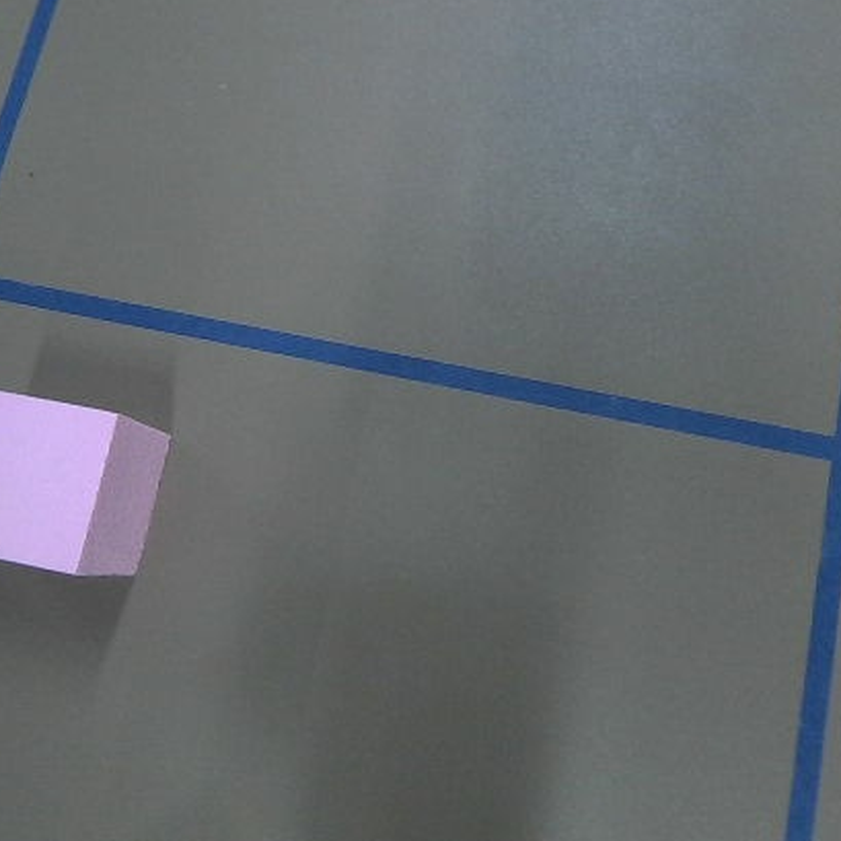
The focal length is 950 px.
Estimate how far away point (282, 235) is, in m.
0.431
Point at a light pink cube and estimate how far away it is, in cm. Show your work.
Position in the image: (38, 480)
Endpoints: (26, 566), (67, 403)
Apparent span = sqrt((67 - 26)^2 + (566 - 403)^2) = 168 px
Actual span ≈ 6.1 cm
Distance from the camera = focal length * actual span / apparent span = 950 * 6.1 / 168 = 34.5 cm
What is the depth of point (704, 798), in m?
0.365
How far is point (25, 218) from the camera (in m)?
0.444
